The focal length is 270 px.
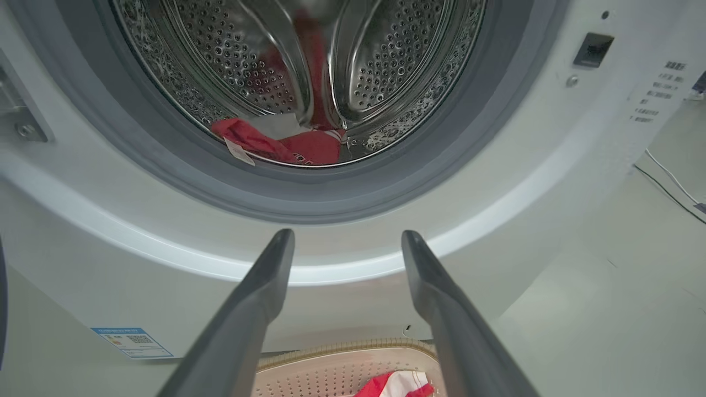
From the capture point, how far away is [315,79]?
0.497m

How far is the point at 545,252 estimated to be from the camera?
0.306 metres

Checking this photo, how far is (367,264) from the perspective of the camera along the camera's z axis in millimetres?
293

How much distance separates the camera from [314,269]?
0.291 metres

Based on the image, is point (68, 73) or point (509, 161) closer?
point (68, 73)

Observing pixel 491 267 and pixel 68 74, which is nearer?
pixel 68 74

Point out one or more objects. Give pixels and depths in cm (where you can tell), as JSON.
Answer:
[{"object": "steel drum", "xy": [386, 66], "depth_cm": 47.3}, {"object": "red jersey", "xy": [309, 148]}, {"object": "grey gasket", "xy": [309, 193], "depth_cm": 25.2}]

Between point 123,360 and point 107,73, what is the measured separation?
1.500 feet

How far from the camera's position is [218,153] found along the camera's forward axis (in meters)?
0.241

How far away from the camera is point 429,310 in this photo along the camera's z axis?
0.075m

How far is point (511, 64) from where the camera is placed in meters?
0.176

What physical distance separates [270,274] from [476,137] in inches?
7.60

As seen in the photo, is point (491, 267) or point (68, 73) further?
point (491, 267)

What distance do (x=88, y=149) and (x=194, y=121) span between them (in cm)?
8.5

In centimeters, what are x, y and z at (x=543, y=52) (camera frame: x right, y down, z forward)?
(12.5, -10.6, 17.2)

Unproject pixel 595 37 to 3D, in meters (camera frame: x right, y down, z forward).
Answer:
(0.161, -0.117, 0.169)

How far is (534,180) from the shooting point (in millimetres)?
241

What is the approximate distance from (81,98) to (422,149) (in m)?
0.247
